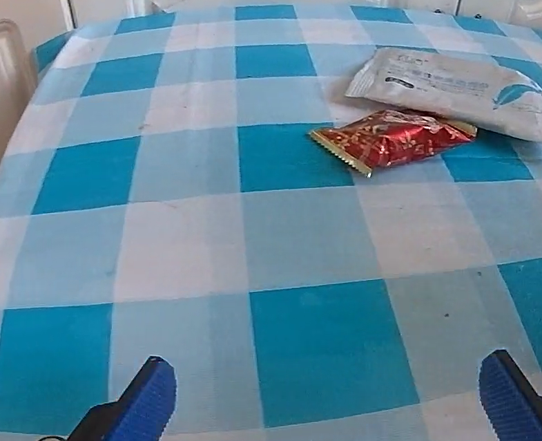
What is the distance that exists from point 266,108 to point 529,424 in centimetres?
22.4

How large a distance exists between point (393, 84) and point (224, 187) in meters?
0.132

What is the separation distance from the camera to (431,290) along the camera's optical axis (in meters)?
0.168

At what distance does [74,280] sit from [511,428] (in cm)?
17.3

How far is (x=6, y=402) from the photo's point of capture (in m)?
0.134

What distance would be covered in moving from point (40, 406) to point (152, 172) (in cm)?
12.8

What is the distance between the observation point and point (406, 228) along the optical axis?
0.190 meters

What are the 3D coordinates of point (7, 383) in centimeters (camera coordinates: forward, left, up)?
(13.9, 11.0, -6.3)

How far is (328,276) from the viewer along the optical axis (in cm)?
17.4

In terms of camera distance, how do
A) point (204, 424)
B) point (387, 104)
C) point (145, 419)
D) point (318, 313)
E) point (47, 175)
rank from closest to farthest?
1. point (145, 419)
2. point (204, 424)
3. point (318, 313)
4. point (47, 175)
5. point (387, 104)

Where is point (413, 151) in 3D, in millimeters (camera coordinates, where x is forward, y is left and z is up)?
(212, -74, 37)

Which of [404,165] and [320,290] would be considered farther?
[404,165]

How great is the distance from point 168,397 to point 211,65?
0.811ft

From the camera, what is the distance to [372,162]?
20.2 centimetres

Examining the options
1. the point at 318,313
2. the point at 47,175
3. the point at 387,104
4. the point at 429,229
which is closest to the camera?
the point at 318,313

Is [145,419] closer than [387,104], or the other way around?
[145,419]

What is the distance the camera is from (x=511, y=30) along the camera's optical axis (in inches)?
15.24

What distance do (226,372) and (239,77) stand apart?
0.205m

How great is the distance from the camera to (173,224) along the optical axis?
193mm

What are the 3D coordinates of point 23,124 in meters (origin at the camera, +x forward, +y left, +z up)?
(0.256, 0.176, 0.068)

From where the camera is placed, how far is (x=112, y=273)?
175 mm

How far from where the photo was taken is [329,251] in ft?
0.596

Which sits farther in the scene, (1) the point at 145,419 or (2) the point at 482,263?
(2) the point at 482,263
